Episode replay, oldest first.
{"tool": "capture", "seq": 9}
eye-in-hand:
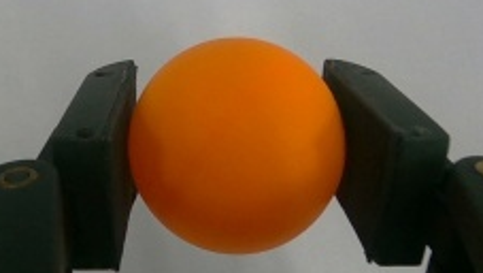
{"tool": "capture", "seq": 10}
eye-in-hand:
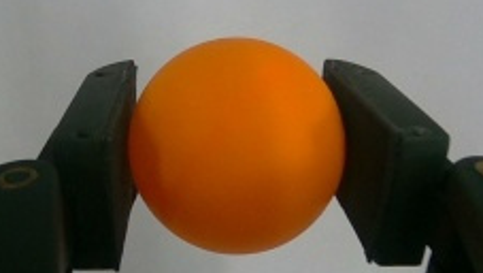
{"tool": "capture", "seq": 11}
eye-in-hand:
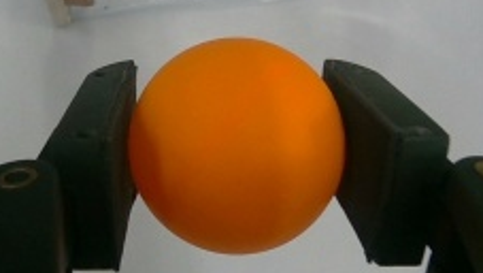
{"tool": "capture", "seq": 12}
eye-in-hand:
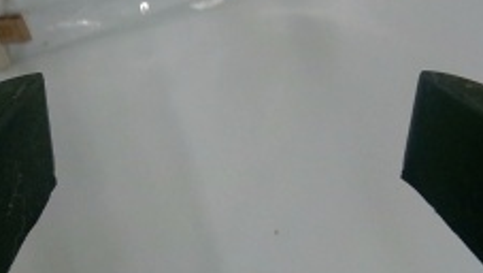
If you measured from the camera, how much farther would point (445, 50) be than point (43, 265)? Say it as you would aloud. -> Five centimetres.
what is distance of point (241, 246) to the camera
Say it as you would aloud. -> Twenty-nine centimetres.
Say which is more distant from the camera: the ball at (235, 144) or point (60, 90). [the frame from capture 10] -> Point (60, 90).
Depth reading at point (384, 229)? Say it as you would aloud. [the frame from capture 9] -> Eight centimetres.
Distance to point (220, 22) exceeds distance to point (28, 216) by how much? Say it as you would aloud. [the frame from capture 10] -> Eighteen centimetres.
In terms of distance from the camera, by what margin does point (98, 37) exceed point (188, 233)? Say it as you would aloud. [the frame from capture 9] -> Nine centimetres.
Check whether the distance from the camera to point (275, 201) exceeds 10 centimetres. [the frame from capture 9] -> No.
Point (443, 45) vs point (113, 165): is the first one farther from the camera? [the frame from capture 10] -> Yes.
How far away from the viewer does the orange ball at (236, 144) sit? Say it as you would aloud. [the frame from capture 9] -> Eight centimetres.
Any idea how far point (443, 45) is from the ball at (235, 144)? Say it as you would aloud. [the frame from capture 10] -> Twenty-one centimetres.
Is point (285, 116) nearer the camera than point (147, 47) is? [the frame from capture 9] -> Yes.
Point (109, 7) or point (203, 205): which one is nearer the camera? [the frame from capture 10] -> Point (203, 205).
